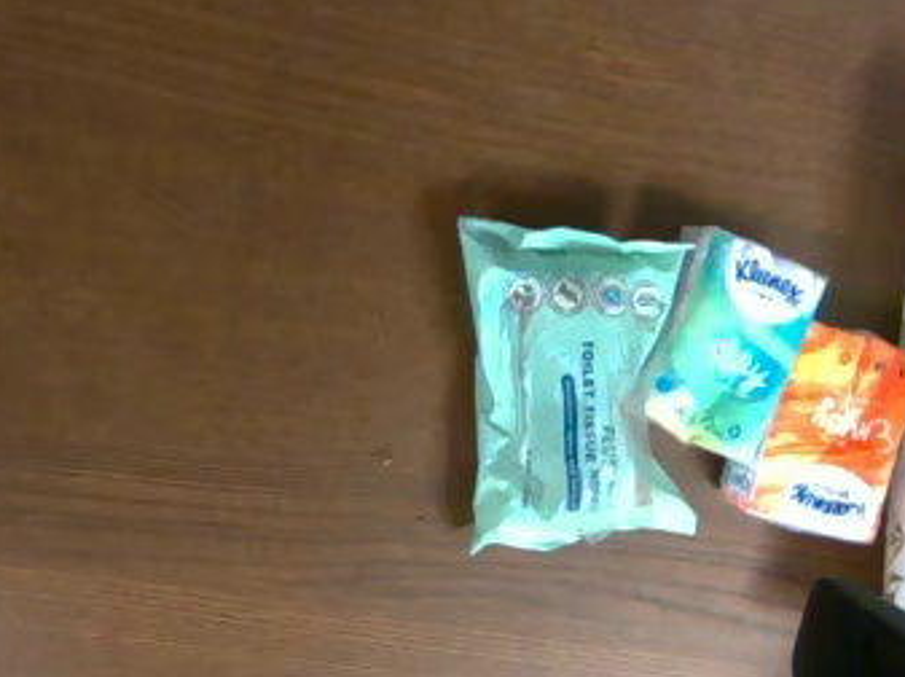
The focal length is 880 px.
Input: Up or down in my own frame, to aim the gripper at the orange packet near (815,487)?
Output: down
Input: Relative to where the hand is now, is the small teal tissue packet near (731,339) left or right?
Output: right
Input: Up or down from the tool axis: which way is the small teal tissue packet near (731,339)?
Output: down
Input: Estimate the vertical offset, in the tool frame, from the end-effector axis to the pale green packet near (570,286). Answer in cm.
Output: down: 5.0 centimetres
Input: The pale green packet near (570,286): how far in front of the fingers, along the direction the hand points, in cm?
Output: 21.0 centimetres
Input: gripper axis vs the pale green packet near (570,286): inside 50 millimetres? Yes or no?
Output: no
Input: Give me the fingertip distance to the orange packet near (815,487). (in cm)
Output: 28.5 centimetres
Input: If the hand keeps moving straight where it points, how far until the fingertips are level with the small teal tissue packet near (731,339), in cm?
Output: 20.8 centimetres
